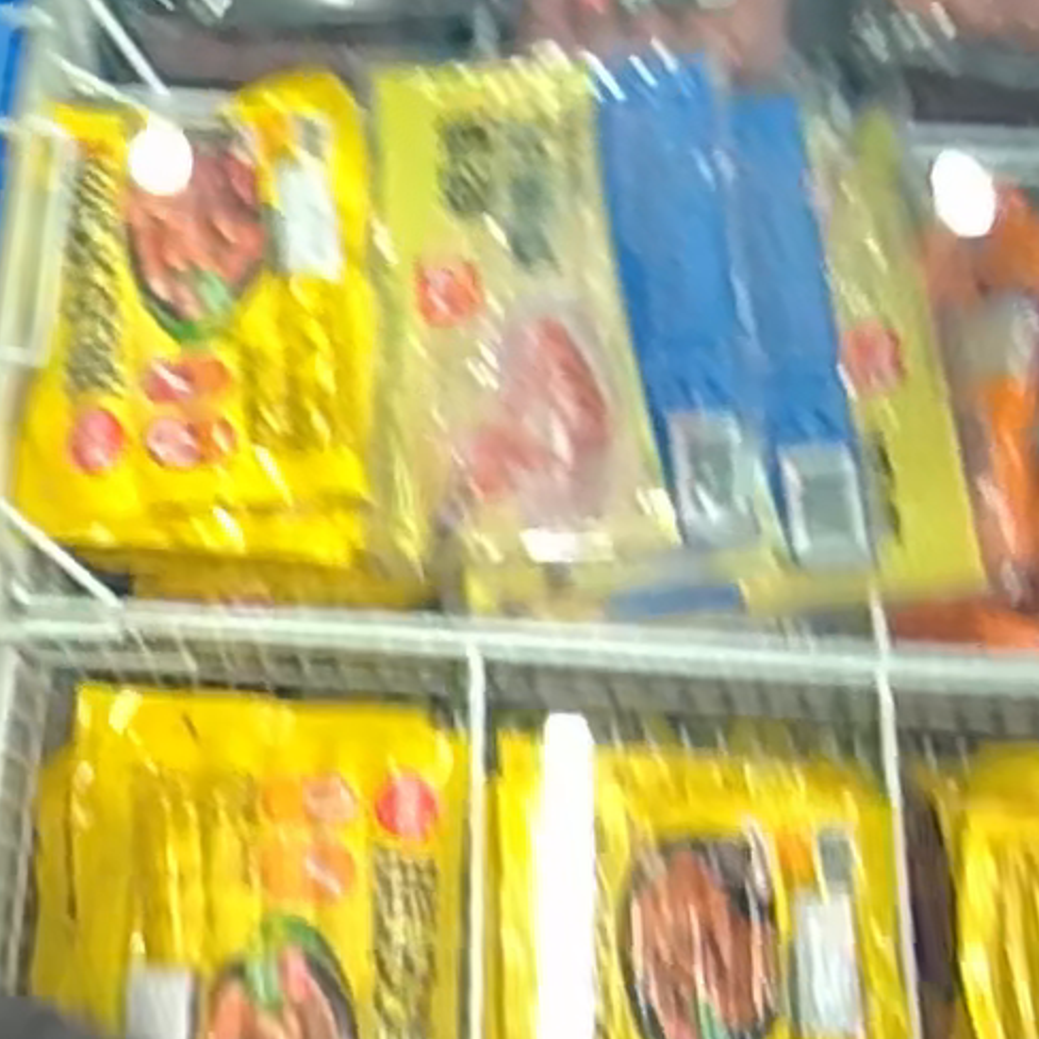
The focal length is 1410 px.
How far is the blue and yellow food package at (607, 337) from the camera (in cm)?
69.1
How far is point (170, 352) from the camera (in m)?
0.636
